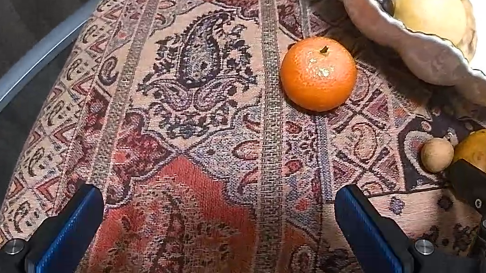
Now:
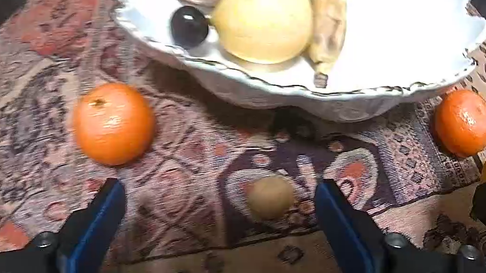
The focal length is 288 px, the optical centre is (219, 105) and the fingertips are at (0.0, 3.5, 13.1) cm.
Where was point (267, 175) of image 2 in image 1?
[431, 138]
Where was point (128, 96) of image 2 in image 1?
[343, 51]
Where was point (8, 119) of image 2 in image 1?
[173, 53]
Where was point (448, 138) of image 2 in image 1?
out of view
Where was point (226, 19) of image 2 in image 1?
[411, 7]
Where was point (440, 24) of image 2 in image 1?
out of view
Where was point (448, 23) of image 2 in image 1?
out of view
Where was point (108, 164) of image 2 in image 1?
[311, 109]
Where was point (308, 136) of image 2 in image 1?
[451, 115]
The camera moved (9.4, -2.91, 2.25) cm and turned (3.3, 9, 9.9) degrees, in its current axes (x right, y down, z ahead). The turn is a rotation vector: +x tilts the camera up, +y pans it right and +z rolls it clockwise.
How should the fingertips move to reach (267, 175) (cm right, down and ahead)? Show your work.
Match in image 1: (431, 138)
Lens distortion: too large to triangulate
Estimated depth ≈ 15.4 cm
Right of the camera ≈ 2.7 cm
Down from the camera ≈ 3.9 cm
From the fingertips = (right, down, depth) − fingertips = (2.7, 3.9, 15.4) − (0.0, 3.5, 13.1) = (2.7, 0.4, 2.3) cm
Is that point where the fingertips would close? no
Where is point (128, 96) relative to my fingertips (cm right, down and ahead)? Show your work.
Match in image 1: (343, 51)
Lens distortion: too large to triangulate
Estimated depth ≈ 15.0 cm
Right of the camera ≈ -4.9 cm
Down from the camera ≈ -0.5 cm
From the fingertips = (right, down, depth) − fingertips = (-4.9, -0.5, 15.0) − (0.0, 3.5, 13.1) = (-4.9, -4.0, 1.9) cm
Is that point where the fingertips would close? no
